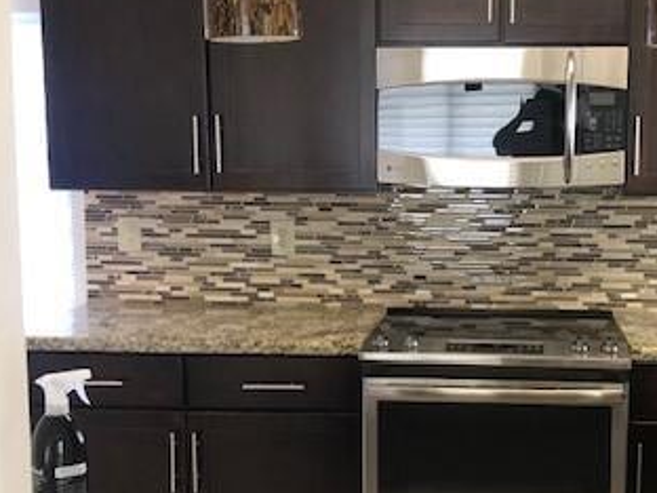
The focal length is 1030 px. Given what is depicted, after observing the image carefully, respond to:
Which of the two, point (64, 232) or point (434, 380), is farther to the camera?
point (64, 232)

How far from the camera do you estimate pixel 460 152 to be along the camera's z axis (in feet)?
9.83

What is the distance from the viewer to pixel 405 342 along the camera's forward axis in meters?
2.98

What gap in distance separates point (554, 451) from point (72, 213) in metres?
1.84

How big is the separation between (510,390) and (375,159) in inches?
31.8

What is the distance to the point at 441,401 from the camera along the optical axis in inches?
113

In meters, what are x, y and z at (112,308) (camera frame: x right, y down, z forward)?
(-0.70, 0.21, 3.52)

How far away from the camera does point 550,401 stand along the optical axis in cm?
280

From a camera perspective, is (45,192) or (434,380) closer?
(434,380)

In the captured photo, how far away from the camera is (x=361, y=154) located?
3126 millimetres

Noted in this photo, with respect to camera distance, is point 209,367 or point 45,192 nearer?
point 209,367

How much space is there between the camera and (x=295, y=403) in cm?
297

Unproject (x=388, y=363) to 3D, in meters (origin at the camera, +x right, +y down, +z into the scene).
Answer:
(0.17, 0.33, 2.88)

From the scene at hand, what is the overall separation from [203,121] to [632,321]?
1.47m

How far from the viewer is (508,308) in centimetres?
337

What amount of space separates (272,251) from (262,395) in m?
0.67

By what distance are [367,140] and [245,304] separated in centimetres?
77

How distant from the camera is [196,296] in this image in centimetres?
356

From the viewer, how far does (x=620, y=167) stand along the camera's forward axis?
2.95 meters

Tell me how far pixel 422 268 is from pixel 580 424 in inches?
32.8

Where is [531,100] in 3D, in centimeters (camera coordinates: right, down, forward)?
(59, -43, 296)
